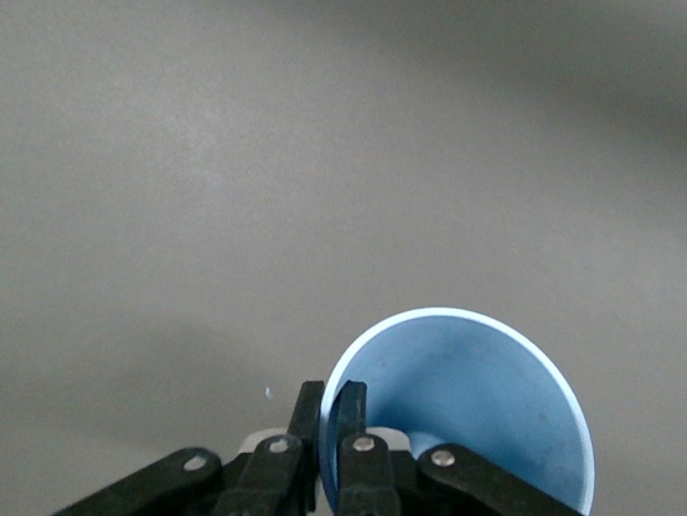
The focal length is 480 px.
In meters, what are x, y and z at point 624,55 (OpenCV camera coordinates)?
(0.226, -0.164, 0.371)

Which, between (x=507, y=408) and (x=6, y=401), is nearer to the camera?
(x=507, y=408)

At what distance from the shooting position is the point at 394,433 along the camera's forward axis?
0.131 metres

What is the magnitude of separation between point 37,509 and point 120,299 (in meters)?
0.150

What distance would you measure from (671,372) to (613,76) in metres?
0.237

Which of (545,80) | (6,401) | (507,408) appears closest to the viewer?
(507,408)

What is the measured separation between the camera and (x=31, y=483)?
337mm

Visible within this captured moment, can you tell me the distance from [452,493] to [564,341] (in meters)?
0.293

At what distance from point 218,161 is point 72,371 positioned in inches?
7.04

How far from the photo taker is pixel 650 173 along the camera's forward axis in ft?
1.204

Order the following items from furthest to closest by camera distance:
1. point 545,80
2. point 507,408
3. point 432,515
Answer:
point 545,80 → point 507,408 → point 432,515

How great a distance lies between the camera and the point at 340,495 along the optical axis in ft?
0.313

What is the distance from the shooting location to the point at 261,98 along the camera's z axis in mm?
359

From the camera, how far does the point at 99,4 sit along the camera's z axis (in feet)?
1.175

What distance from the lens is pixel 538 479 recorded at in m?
0.151

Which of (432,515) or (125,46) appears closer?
(432,515)

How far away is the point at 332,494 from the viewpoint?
0.131 m

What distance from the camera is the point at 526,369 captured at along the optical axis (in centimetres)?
15.3

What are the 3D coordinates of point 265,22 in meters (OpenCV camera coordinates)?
(-0.059, -0.178, 0.363)

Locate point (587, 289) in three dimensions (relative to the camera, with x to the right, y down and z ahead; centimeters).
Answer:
(18.7, 2.4, 36.0)

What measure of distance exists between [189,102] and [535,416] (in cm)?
31.6

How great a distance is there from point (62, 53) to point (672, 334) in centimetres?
50.6
